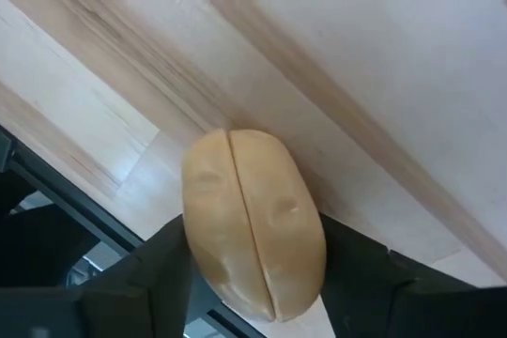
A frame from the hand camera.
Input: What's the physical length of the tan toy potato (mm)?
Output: 56
